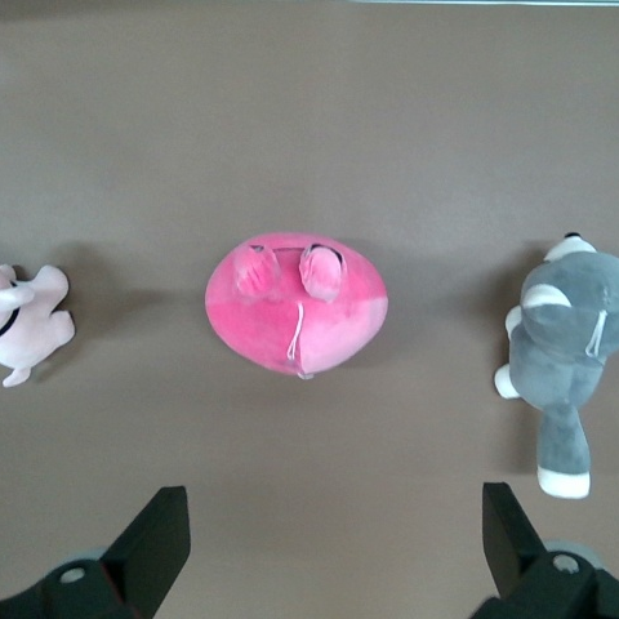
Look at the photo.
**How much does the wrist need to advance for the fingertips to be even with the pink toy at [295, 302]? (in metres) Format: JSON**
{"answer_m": 0.299}

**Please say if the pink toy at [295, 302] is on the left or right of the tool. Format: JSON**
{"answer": "left"}

